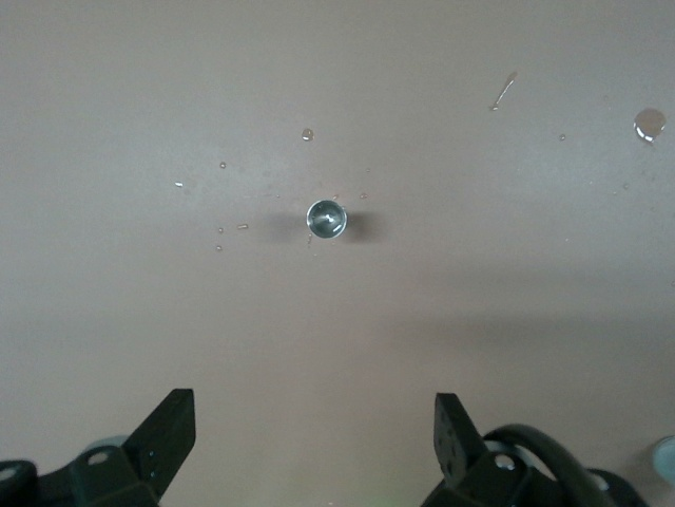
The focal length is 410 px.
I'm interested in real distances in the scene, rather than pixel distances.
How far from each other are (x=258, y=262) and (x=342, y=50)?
1.090 feet

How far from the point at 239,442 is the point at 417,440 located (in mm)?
285

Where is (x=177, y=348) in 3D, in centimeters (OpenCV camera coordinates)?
(-25.8, 14.2, 64.5)

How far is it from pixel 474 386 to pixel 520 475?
57.6 cm

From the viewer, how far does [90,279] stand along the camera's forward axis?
63.8cm

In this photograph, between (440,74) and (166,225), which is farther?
(166,225)

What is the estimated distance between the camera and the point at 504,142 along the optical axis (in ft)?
1.933

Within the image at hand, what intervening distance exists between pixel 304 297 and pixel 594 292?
43.7 centimetres

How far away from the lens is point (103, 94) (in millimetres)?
605

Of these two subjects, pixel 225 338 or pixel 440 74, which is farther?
pixel 225 338

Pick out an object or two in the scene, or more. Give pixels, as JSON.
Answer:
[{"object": "silver jigger", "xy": [325, 219]}]

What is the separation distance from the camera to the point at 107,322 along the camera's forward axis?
64.5 centimetres

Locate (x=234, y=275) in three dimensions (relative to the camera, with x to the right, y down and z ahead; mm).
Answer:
(-163, 26, 627)

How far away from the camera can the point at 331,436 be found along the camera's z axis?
65.1cm

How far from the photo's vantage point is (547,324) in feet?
2.025

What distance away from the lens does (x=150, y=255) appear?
2.065ft

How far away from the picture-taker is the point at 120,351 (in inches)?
25.58
